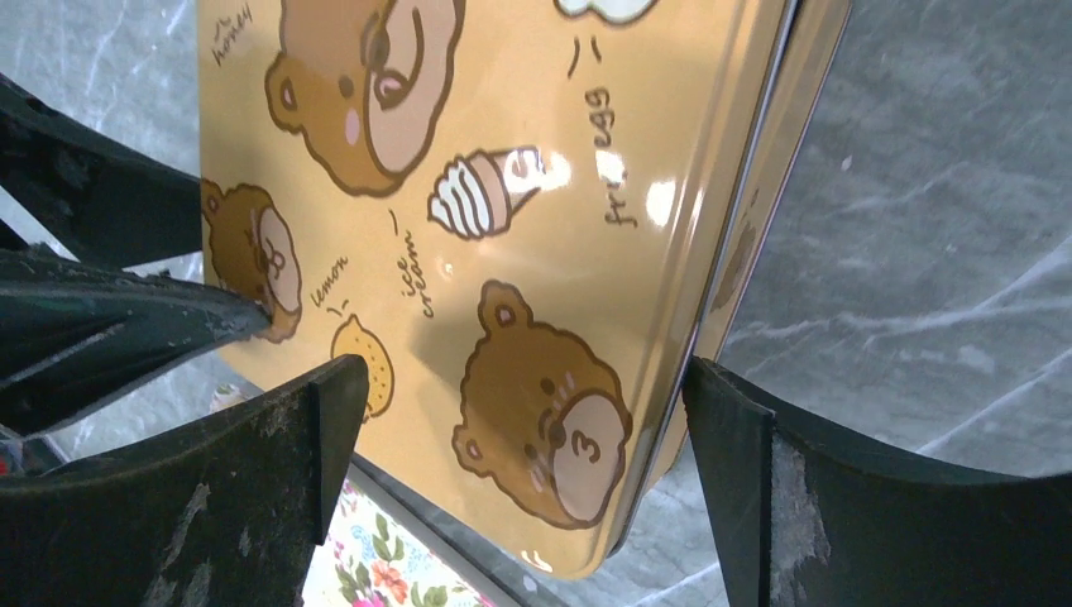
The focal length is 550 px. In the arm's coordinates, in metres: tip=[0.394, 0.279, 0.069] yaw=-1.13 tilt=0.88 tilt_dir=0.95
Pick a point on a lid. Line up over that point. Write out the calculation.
Lid: at (474, 157)
Going straight down, the gripper lands at: (525, 369)
Gap right in the picture ~ -0.006 m
Gap up in the picture ~ 0.056 m
Picture right, in the arm's axes = (cos(yaw), sin(yaw)) = (cos(-1.13), sin(-1.13)) = (0.427, -0.904)
Picture up, in the arm's axes = (-sin(yaw), cos(yaw)) = (0.904, 0.427)
Move = gap right * picture right + gap up * picture up = -0.006 * (0.427, -0.904) + 0.056 * (0.904, 0.427) = (0.048, 0.029) m
New position = tip + move = (0.394, 0.279) + (0.048, 0.029) = (0.442, 0.308) m
Length of the move = sqrt(0.048**2 + 0.029**2) = 0.056 m
Lined up before the move (within 0.02 m)? 0.056 >= 0.02, so no
